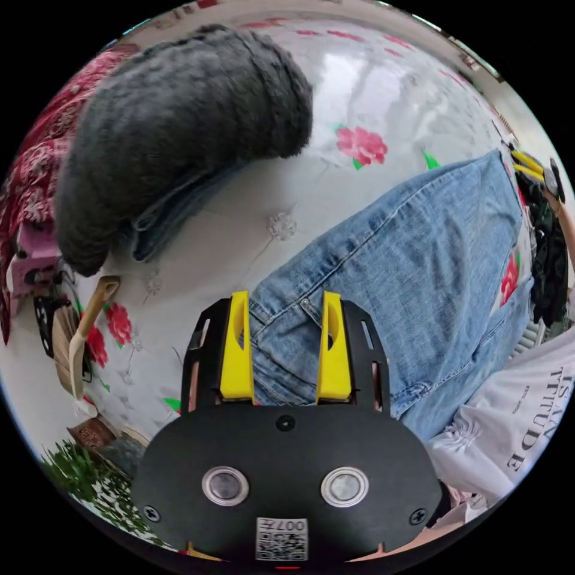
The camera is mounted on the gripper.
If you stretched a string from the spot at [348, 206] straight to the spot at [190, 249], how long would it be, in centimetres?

20.0 centimetres

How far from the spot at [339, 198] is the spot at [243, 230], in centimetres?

12.2 centimetres

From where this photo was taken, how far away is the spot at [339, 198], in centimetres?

18.1 centimetres

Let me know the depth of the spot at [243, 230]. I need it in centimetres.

18.3 centimetres

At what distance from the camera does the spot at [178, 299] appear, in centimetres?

18.8 centimetres

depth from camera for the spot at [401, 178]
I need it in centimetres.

18.0 centimetres

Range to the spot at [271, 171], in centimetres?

17.6 centimetres

